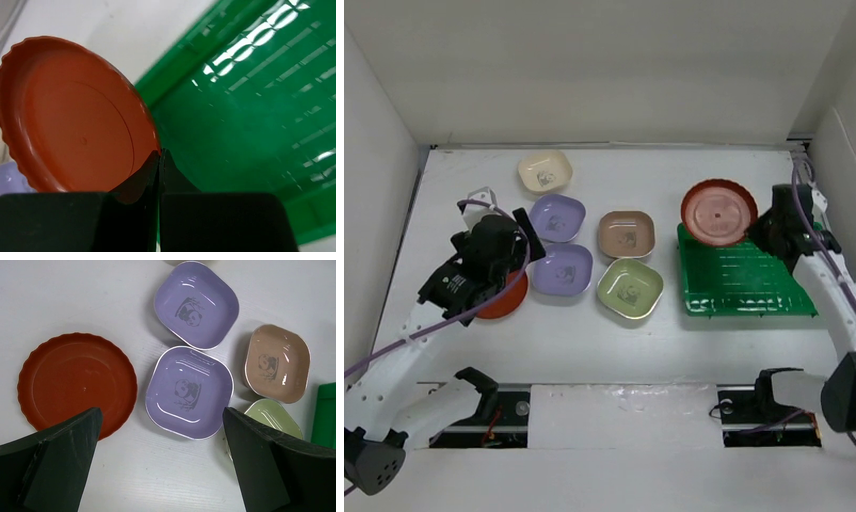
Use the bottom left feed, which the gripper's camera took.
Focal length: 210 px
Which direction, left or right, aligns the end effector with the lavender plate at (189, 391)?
right
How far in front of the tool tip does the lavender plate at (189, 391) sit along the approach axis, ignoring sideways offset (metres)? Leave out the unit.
0.151
